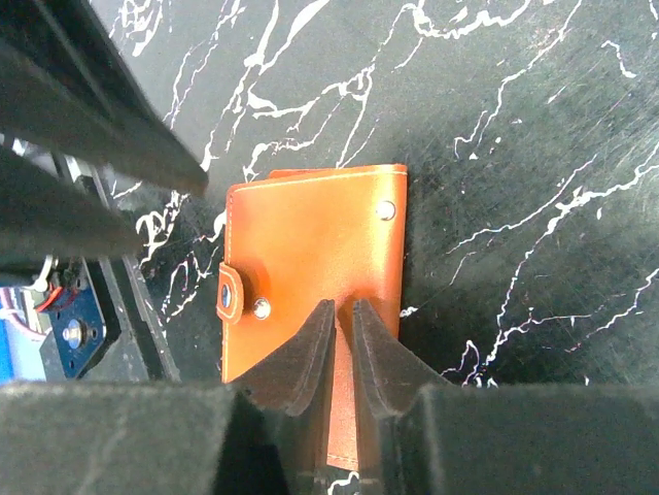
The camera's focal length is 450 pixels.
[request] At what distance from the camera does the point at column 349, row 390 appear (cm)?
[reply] 16.1
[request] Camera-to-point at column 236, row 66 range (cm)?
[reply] 21.9
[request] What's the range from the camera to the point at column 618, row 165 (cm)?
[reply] 11.7
